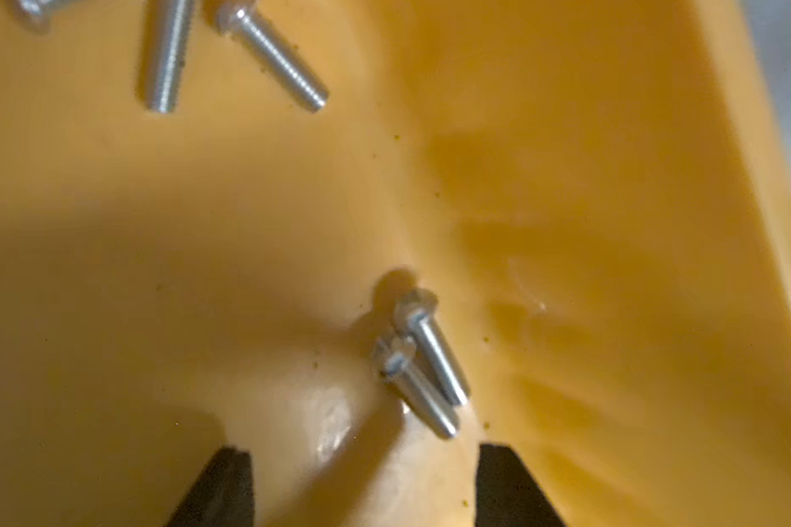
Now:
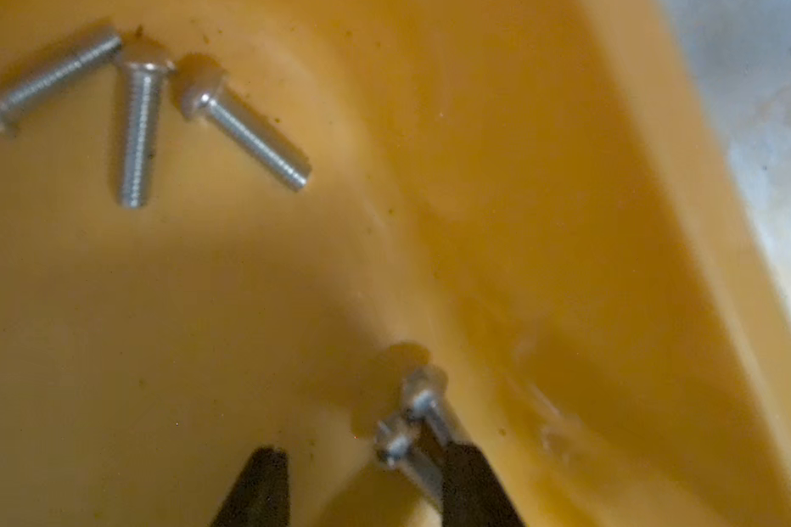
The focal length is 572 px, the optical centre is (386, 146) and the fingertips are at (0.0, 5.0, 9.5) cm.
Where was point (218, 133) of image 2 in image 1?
[243, 51]
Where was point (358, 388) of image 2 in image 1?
[360, 306]
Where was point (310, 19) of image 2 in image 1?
out of view
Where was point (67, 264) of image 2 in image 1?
[89, 162]
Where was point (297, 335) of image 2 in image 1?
[308, 251]
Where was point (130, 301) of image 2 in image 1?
[150, 204]
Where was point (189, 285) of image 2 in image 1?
[208, 192]
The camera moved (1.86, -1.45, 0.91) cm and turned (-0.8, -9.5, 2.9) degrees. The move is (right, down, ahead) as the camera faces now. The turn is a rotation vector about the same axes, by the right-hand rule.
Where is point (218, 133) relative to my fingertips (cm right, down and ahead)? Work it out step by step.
Match in image 1: (243, 51)
Lens distortion: small
With the camera's turn undone = (243, 51) rotated by (0.8, 9.5, -2.9) degrees = (336, 50)
Disparity in x = 336 - 218 = 118 px
Pixels from centre = 336 - 386 = -50 px
Depth = (focal length × move right - pixels from centre × move ahead) / disparity = (572 × 1.86 - (-50) × 0.91) / 118 = (1063.92 - (-45.5)) / 118 = 1109.42 / 118 = 9.4 cm
Right of the camera = (x - centre x) × depth / focal length = (218 - 386) × 9.4 / 572 = -2.8 cm
Down from the camera = (y - centre y) × depth / focal length = (133 - 146) × 9.4 / 572 = -0.2 cm
Offset = (right, down, depth) - fingertips = (-2.8, -0.2, 9.4) - (0.0, 5.0, 9.5) = (-2.8, -5.2, -0.1) cm
Would closing now pinch that exact spot? no
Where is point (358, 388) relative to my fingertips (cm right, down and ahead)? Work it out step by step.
Match in image 1: (360, 306)
Lens distortion: small
With the camera's turn undone = (360, 306) rotated by (0.8, 9.5, -2.9) degrees = (463, 297)
Disparity in x = 463 - 358 = 105 px
Pixels from centre = 463 - 386 = 77 px
Depth = (focal length × move right - pixels from centre × move ahead) / disparity = (572 × 1.86 - 77 × 0.91) / 105 = (1063.92 - 70.07) / 105 = 993.85 / 105 = 9.5 cm
Right of the camera ≈ -0.5 cm
Down from the camera ≈ 3.7 cm
Offset = (right, down, depth) - fingertips = (-0.5, 3.7, 9.5) - (0.0, 5.0, 9.5) = (-0.5, -1.3, 0.0) cm
Would closing now pinch that exact spot? maybe
